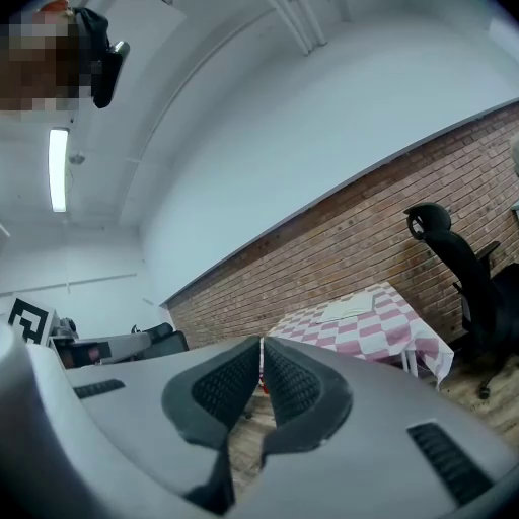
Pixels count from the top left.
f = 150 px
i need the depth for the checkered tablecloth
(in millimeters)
390 millimetres.

